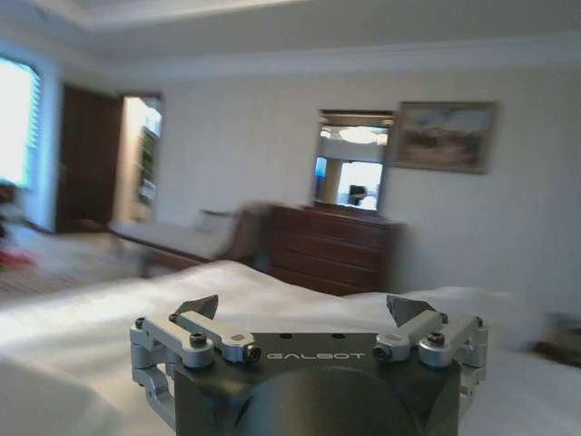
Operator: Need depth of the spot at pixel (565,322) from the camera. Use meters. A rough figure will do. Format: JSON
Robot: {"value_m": 1.69}
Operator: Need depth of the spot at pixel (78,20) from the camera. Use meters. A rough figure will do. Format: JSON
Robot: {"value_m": 3.83}
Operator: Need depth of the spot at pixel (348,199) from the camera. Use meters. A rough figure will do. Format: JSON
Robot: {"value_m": 3.49}
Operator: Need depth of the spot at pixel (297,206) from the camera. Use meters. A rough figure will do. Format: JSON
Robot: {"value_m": 3.69}
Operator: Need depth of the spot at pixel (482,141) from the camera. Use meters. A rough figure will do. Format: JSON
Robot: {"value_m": 2.97}
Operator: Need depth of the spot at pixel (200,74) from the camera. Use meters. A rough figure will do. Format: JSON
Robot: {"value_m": 4.35}
